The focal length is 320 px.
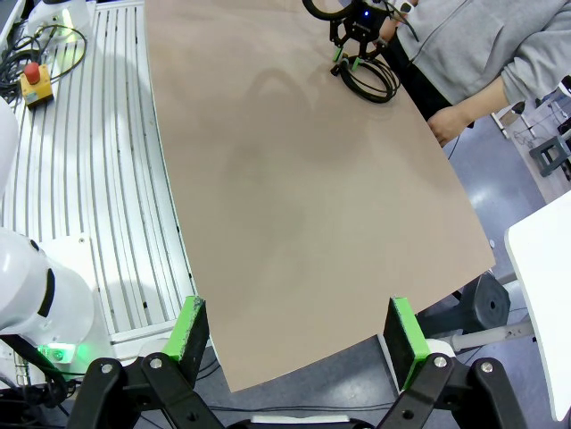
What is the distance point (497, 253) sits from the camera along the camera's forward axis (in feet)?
6.37

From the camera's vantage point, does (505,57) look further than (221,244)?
Yes

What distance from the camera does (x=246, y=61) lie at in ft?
1.96

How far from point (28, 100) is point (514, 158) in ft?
11.69

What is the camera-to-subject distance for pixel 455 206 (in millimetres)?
622

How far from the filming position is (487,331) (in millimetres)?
859

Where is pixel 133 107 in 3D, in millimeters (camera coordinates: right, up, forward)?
(-349, 256, 647)

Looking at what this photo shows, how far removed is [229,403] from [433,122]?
3.904 ft

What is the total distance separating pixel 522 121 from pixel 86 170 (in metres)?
4.28

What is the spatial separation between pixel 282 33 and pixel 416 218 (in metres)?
0.52

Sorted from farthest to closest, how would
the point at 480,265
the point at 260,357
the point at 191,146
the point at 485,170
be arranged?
1. the point at 485,170
2. the point at 480,265
3. the point at 191,146
4. the point at 260,357

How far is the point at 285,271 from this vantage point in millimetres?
447

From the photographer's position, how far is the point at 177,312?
512mm

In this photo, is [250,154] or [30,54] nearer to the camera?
[250,154]

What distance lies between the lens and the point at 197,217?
437mm

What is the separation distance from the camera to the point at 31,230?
1.543ft

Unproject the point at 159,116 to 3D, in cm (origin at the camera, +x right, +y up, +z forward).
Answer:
(-20.9, 17.0, 48.3)
